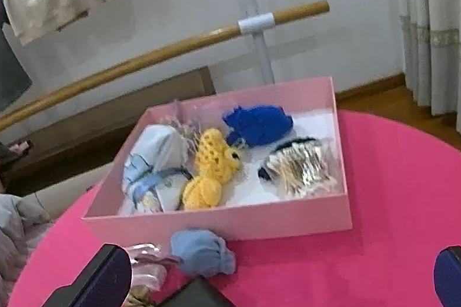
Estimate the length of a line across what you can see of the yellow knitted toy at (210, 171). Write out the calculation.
Physical size ≈ 4.5 cm
Edges: (195, 166), (232, 179)
Size in pixels = √((232 − 195)² + (179 − 166)²) = 39 px
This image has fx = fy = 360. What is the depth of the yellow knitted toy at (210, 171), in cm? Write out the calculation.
Depth = focal length × physical size ÷ size in pixels = 360 × 4.5 ÷ 39 = 41.5 cm
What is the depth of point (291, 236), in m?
0.343
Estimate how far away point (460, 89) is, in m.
1.347
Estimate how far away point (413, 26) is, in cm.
151.2
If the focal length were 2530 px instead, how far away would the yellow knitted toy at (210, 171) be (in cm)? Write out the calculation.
Depth = focal length × physical size ÷ size in pixels = 2530 × 4.5 ÷ 39 = 291.9 cm
